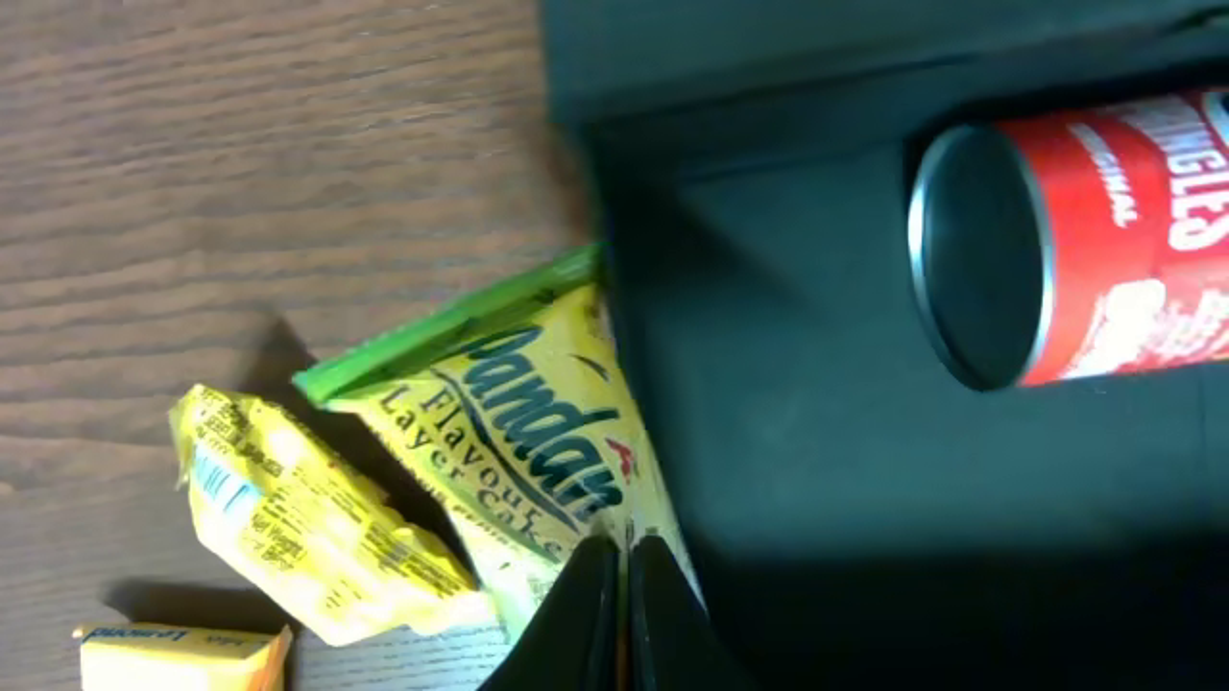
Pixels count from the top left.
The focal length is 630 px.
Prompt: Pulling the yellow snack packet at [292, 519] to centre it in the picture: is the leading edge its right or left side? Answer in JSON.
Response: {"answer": "right"}

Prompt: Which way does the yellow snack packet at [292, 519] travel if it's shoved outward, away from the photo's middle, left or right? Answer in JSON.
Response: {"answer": "left"}

